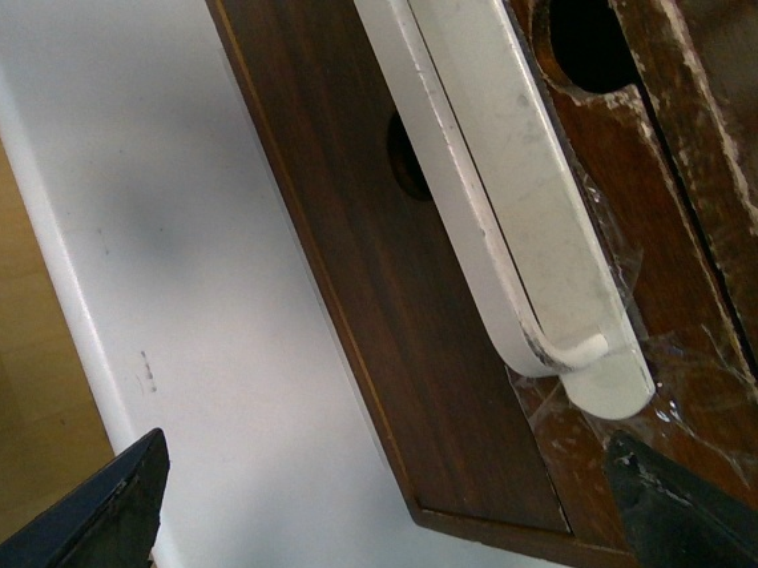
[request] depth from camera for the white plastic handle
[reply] 16.5 cm.
